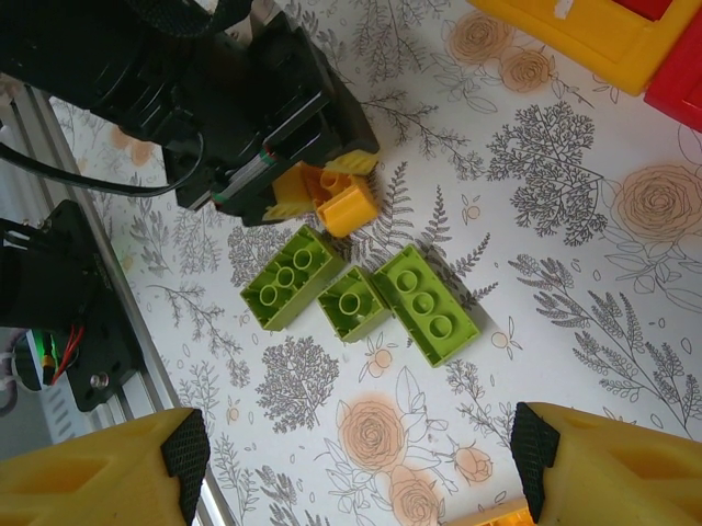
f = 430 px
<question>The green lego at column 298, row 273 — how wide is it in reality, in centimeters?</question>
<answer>3.6 cm</answer>
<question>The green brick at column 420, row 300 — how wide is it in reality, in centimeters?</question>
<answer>3.1 cm</answer>
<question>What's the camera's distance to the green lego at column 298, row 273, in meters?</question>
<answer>0.263 m</answer>
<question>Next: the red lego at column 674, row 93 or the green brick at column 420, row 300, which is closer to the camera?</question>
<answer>The red lego</answer>
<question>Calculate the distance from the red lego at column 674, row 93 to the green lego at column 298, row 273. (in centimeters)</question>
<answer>20.7 cm</answer>
